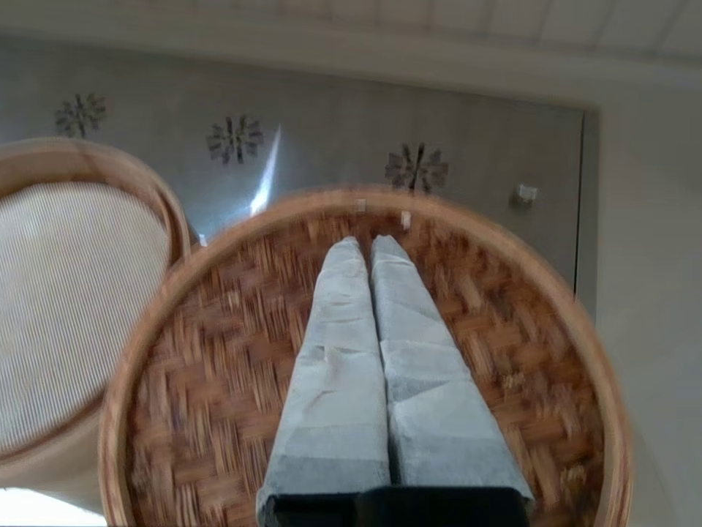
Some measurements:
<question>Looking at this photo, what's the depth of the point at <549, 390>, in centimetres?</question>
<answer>24.8</answer>
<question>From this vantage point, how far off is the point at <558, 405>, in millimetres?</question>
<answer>244</answer>
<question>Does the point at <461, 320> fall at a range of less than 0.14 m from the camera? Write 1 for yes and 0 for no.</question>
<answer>0</answer>
